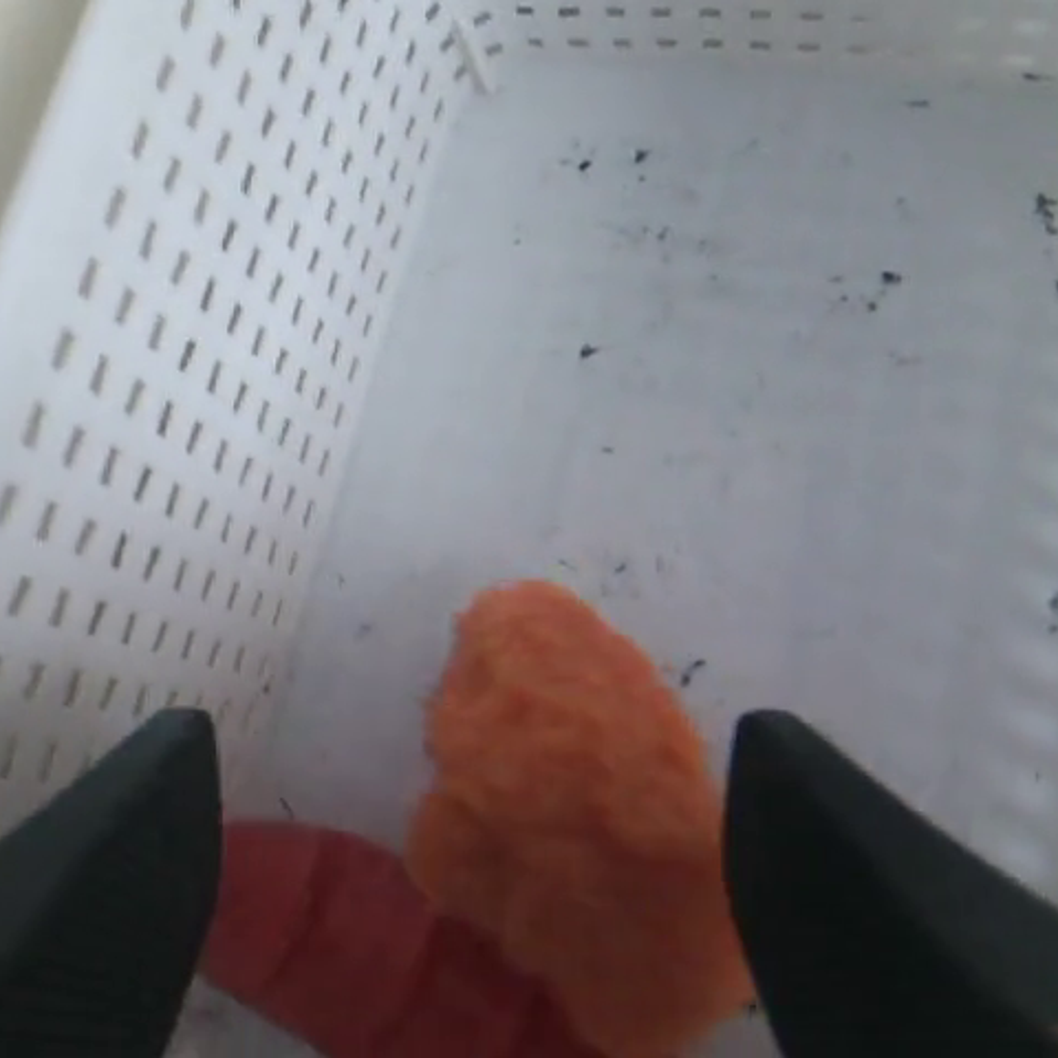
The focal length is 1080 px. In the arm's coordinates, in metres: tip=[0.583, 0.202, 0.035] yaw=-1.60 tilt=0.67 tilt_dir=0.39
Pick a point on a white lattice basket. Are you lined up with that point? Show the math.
White lattice basket: at (750, 320)
Spot straight below the gripper: (547, 785)
Error right in the picture ≈ 0.030 m
Error up in the picture ≈ 0.079 m
Picture right, in the arm's axes = (cos(yaw), sin(yaw)) = (cos(-1.60), sin(-1.60)) = (-0.029, -1.000)
Picture up, in the arm's axes = (-sin(yaw), cos(yaw)) = (1.000, -0.029)
Move = error right × picture right + error up × picture up = 0.030 × (-0.029, -1.000) + 0.079 × (1.000, -0.029) = (0.078, -0.032) m
Goal = tip + move = (0.583, 0.202) + (0.078, -0.032) = (0.661, 0.170) m
Length of the move = √(0.078² + (-0.032)²) = 0.084 m
Lined up (within 0.02 m)? 0.084 ≥ 0.02, so no
